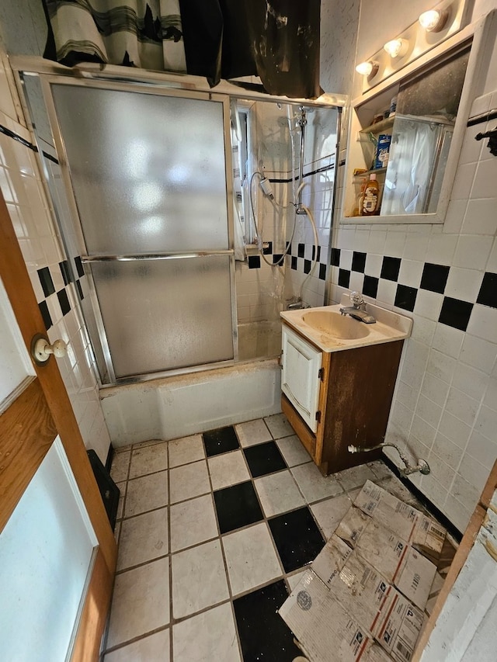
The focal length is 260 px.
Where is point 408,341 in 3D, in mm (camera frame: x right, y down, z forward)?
(752, 47, 1238)

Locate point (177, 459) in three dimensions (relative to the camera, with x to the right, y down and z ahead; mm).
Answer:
(-416, 750, 1546)

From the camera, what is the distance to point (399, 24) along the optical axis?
109cm

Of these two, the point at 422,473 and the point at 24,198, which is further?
the point at 422,473

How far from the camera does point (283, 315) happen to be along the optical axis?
4.84ft

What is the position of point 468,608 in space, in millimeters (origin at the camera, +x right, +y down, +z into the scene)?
(399, 504, 479)

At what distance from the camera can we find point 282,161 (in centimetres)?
219

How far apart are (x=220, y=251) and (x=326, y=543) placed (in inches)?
58.3

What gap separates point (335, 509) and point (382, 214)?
147 cm

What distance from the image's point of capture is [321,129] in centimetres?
172

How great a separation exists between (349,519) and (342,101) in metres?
2.12

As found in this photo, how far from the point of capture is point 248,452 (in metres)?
1.58

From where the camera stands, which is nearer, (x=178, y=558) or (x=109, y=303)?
(x=178, y=558)

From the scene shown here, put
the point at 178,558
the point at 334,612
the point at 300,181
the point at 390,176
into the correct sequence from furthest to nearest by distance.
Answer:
1. the point at 300,181
2. the point at 390,176
3. the point at 178,558
4. the point at 334,612

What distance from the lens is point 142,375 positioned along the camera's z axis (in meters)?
1.58

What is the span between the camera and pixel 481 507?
0.51 metres

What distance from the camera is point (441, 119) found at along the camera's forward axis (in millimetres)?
1040

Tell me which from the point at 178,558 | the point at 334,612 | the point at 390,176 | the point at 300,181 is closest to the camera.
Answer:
the point at 334,612

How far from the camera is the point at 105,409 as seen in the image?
4.96 feet

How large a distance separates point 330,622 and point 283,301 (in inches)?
78.6

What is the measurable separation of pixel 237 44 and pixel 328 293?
1.36 m

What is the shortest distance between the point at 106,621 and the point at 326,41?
2926 millimetres

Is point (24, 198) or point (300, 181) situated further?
point (300, 181)
